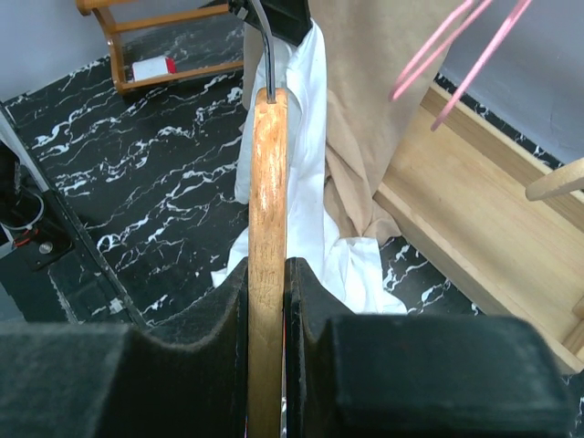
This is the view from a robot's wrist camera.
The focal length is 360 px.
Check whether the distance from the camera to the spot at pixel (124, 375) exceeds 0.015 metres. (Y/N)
Y
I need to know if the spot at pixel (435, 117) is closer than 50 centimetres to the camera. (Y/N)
N
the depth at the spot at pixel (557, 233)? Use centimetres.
approx. 56.5 centimetres
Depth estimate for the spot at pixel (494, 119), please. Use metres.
approx. 0.669 metres
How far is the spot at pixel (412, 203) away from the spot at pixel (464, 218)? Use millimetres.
approx. 85 millimetres
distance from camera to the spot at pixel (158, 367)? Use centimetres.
approx. 3.8 centimetres
